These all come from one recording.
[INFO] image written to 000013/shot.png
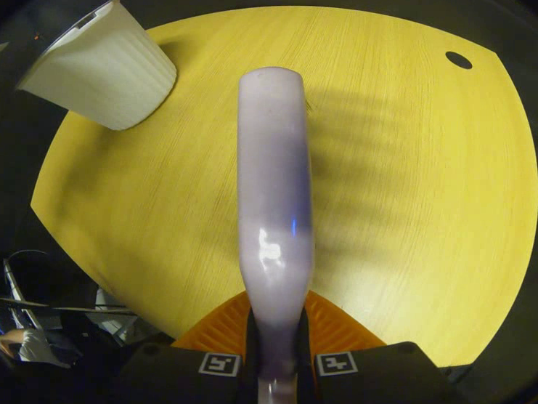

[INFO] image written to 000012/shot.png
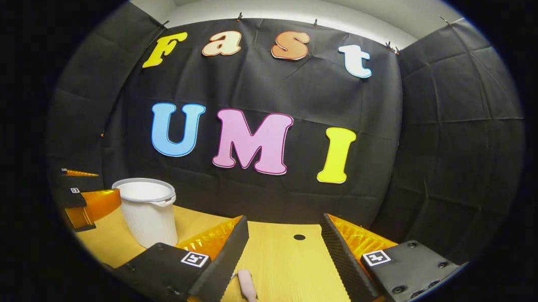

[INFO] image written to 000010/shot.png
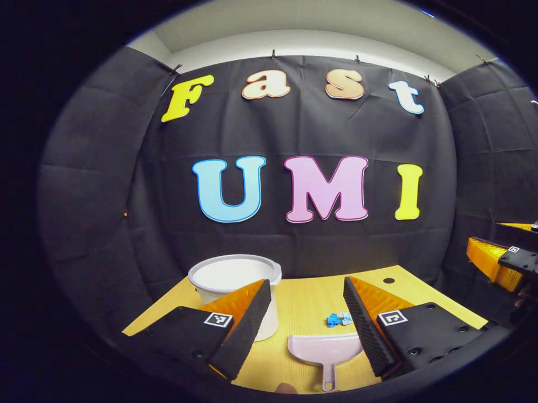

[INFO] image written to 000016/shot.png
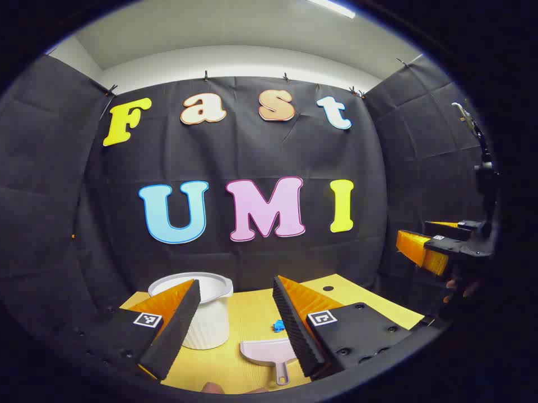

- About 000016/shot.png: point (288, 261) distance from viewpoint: 750mm
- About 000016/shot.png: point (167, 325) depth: 61mm
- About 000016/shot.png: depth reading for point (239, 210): 705mm
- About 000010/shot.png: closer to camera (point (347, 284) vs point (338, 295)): point (347, 284)
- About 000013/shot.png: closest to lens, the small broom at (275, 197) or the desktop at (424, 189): the small broom
